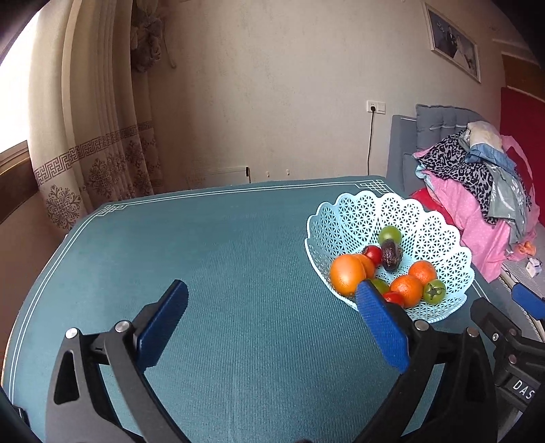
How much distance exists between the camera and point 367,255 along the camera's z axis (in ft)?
0.76

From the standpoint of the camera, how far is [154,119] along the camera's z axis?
107.7 cm

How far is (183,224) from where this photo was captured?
0.35 m

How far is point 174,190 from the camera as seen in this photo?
137.1 cm

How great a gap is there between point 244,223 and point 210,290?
144 millimetres

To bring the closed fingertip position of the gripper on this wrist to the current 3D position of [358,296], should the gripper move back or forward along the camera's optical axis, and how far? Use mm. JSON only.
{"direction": "back", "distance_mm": 24}

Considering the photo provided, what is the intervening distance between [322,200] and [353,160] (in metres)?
1.24

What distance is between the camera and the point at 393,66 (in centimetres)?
103.7

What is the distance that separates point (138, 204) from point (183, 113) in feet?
3.17

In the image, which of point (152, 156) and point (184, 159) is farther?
point (184, 159)

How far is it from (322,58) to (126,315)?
153.7cm

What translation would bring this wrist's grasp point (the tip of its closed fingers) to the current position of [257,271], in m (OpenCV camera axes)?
(-0.016, 0.026, 0.127)

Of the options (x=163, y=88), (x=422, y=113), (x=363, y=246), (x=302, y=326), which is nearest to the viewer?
(x=302, y=326)

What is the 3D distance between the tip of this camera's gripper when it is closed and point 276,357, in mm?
96

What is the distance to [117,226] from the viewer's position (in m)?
0.34

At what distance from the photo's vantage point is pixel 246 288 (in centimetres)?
23.6

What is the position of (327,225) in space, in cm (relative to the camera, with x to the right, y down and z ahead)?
(7.5, 0.3, 27.0)

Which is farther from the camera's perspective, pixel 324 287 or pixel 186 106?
pixel 186 106

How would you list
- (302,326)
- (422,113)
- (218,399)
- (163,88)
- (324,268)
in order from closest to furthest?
1. (218,399)
2. (302,326)
3. (324,268)
4. (163,88)
5. (422,113)

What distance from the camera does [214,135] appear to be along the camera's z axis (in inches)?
48.09

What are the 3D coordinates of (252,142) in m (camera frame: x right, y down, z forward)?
(-0.112, -0.520, 1.287)

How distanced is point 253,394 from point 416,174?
1612mm

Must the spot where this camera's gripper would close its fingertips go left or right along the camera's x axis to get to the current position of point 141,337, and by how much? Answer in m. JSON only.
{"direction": "left", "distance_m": 0.048}

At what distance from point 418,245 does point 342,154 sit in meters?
1.32

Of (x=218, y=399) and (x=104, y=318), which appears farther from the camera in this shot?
(x=104, y=318)

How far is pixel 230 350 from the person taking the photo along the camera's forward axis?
17.1 centimetres

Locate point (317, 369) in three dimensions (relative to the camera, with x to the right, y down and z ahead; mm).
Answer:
(43, 132, 151)
